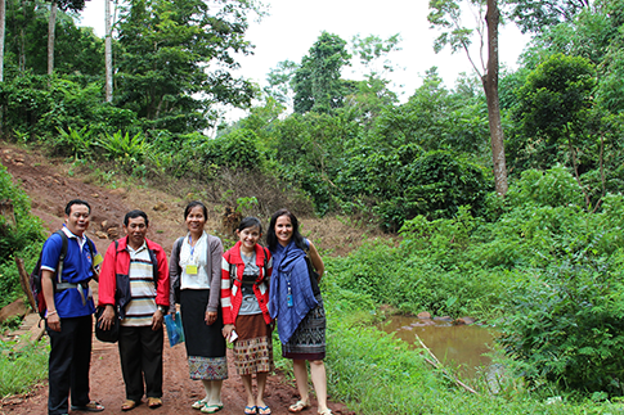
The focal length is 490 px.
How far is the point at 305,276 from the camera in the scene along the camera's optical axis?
12.6 ft

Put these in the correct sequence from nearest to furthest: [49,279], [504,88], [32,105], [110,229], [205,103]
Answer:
1. [49,279]
2. [110,229]
3. [32,105]
4. [205,103]
5. [504,88]

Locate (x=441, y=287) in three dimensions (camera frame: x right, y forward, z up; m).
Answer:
(2.55, 9.79, -1.58)

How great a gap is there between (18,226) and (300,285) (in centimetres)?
764

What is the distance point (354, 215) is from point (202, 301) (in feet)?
38.2

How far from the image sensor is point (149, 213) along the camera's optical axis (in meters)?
12.4

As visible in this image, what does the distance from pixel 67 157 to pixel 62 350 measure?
1292cm

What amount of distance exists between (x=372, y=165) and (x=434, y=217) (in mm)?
2661

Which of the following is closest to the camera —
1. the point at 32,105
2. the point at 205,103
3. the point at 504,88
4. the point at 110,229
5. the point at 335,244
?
the point at 110,229

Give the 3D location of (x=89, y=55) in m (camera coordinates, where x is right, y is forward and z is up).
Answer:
(-12.17, 25.85, 8.30)

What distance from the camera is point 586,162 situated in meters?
15.6

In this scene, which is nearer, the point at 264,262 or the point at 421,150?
the point at 264,262

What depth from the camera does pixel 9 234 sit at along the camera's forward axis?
28.8ft

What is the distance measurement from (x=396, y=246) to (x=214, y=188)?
5553 mm

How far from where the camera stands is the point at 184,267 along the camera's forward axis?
389 cm

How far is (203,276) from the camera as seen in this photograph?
387cm

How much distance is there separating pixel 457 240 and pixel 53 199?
33.1 ft

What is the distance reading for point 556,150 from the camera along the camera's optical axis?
16578 millimetres

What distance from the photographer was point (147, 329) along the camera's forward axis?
3.83 m

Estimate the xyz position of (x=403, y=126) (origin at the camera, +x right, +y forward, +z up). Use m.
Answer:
(3.14, 17.13, 2.81)

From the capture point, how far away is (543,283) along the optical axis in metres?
4.90

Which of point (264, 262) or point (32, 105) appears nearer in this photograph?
point (264, 262)

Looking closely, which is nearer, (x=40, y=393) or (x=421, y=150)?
(x=40, y=393)
